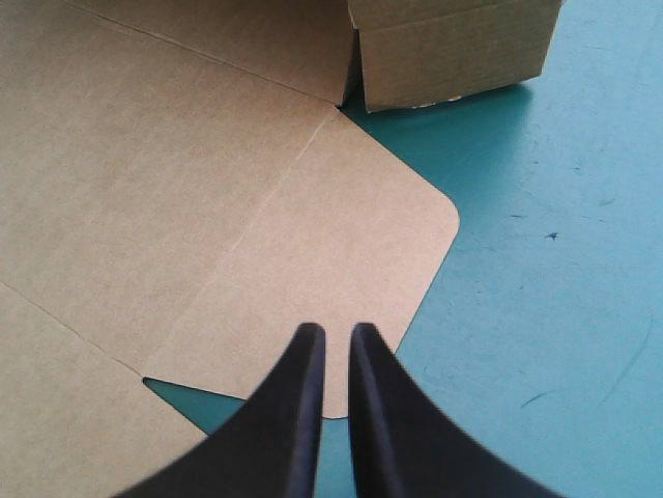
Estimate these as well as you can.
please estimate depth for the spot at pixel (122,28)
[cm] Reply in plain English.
The estimated depth of the spot at pixel (122,28) from the camera is 34.9 cm.
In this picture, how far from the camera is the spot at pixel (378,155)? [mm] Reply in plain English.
Seen from the camera, the spot at pixel (378,155) lies at a depth of 282 mm.
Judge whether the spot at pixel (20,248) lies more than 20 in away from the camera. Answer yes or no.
no
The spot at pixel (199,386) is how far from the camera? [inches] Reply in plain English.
The spot at pixel (199,386) is at a depth of 9.3 in.
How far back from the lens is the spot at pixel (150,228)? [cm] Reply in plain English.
The spot at pixel (150,228) has a depth from the camera of 27.6 cm.
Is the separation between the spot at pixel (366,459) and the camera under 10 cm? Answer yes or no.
yes
